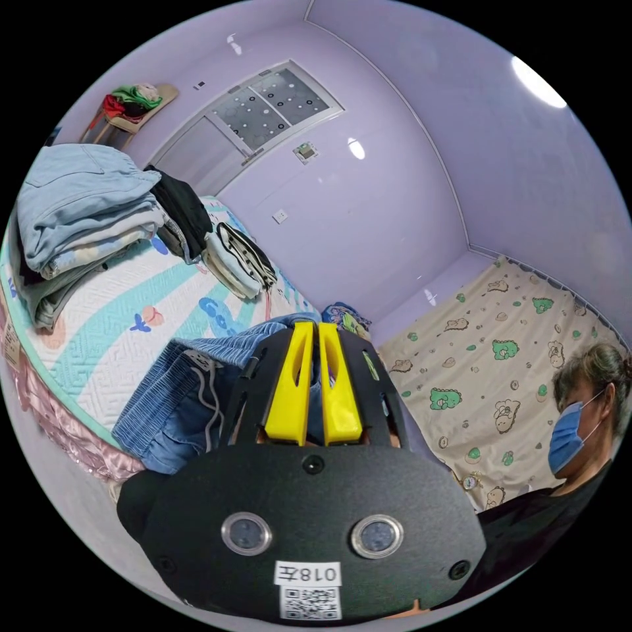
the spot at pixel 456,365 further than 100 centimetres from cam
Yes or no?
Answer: Yes
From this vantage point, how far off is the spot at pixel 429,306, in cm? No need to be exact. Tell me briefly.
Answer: 234 centimetres.
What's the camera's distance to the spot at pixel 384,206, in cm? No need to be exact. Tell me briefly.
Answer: Estimated at 194 centimetres.
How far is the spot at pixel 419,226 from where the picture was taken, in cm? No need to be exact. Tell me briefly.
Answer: That's 215 centimetres.
